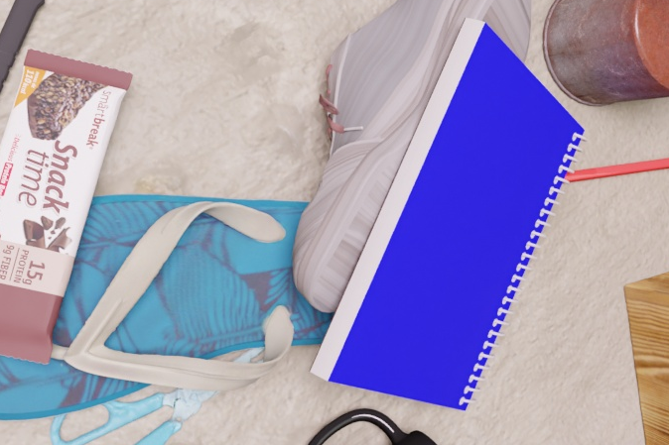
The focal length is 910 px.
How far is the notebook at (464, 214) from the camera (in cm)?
55.9
